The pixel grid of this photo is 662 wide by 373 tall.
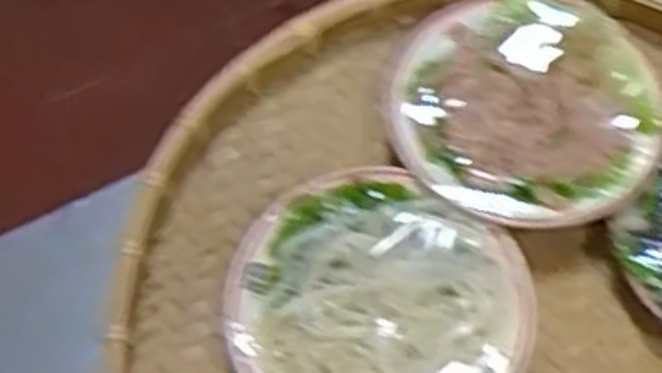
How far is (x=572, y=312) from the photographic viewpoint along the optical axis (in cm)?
55.2

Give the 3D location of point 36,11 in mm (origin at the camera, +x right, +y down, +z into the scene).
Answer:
(-347, -206, 1213)

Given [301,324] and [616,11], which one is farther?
[616,11]

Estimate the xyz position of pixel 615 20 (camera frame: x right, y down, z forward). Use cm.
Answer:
(16.2, -9.5, 58.8)

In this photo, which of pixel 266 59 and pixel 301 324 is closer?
pixel 301 324

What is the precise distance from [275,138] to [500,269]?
14.9cm

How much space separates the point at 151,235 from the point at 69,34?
753 millimetres

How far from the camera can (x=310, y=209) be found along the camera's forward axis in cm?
54.1

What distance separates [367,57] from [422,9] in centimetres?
4.3

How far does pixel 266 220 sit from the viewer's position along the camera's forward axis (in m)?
0.545

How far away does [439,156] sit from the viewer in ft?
1.818

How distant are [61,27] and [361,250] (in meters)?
0.802

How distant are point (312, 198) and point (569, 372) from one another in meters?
0.157

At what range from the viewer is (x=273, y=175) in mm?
586

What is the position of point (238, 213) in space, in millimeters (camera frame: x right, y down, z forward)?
(-51, 14, 578)

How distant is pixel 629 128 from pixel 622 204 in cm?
4.2

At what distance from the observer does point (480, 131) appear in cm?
56.9

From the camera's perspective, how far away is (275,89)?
59.6 cm

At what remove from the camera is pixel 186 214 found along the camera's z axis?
568 millimetres

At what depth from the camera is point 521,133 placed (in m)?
0.569
